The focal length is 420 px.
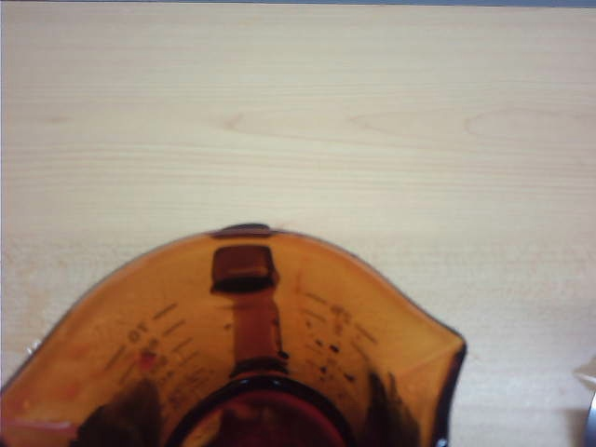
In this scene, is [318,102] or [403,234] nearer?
[403,234]

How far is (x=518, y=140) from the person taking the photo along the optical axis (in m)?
0.22

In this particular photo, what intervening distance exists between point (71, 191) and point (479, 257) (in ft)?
0.56

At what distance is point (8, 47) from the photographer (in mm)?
292

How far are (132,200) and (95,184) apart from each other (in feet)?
0.07

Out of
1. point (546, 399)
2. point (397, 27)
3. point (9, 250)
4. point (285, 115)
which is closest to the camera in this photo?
point (546, 399)

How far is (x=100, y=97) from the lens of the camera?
0.24 meters

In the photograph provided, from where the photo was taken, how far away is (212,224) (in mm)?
171

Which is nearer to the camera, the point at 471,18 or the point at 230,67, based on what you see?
the point at 230,67

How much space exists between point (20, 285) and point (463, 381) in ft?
0.49

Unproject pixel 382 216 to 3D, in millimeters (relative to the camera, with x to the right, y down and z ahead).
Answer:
(33, -2, 177)

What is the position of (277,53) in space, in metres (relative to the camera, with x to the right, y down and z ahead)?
(-0.017, -0.116, 0.292)

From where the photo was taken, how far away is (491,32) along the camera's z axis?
329 millimetres

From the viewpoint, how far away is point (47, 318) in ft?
0.45

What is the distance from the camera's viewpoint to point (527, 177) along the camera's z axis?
198 mm

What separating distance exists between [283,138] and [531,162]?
0.12 metres

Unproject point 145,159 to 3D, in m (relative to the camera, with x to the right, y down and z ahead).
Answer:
(-0.075, -0.030, 0.202)

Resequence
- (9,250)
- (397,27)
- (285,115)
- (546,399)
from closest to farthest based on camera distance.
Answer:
(546,399)
(9,250)
(285,115)
(397,27)

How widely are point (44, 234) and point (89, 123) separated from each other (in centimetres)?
8.2

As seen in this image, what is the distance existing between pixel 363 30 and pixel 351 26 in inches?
0.43

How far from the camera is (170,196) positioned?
0.602 ft

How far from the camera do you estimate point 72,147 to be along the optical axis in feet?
0.68

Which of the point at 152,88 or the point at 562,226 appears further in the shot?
the point at 152,88
